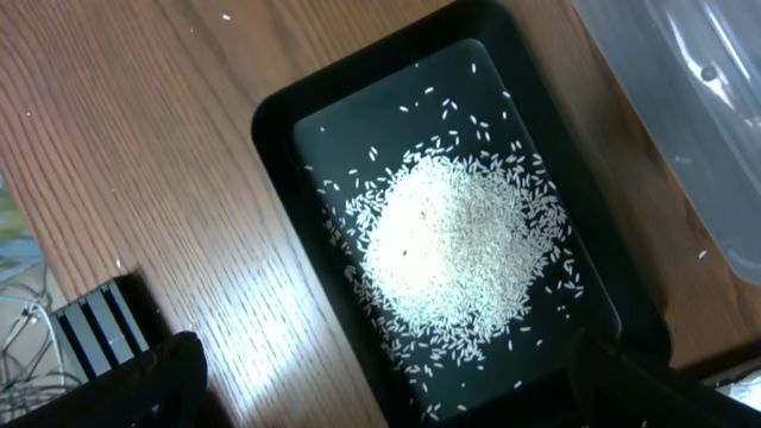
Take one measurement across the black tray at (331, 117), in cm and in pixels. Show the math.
True size: about 19.8 cm
Edges: (331, 300), (588, 174)
Size in the image = sqrt((588 - 331)^2 + (300 - 174)^2) = 286 px
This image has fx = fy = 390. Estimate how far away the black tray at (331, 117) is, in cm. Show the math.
Distance = focal length * true size / size in the image = 390 * 19.8 / 286 = 27.0 cm
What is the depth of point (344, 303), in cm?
28.2
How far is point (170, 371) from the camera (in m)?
0.085
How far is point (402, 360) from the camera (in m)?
0.286
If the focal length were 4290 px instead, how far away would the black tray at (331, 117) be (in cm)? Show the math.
Distance = focal length * true size / size in the image = 4290 * 19.8 / 286 = 297.0 cm
